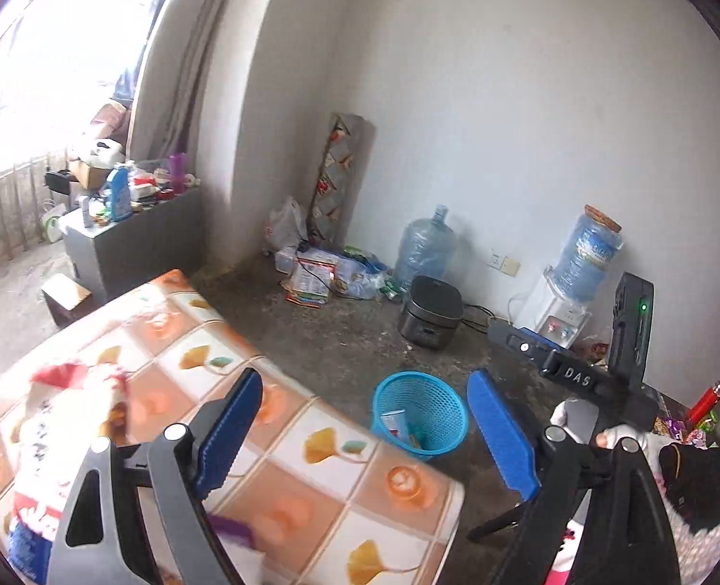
Give the range difference of the surface at <498, 303> relative to the table located at <314, 454>. Answer in metres.

Approximately 1.251m

Give the range difference of the surface at <318, 280> relative to the surface at <341, 365>. Answer in metres.

Approximately 0.290m

Give the range difference of the surface at <599, 294> relative to the cluttered grey cabinet located at <137, 233>. Answer in metres.

Approximately 0.397m

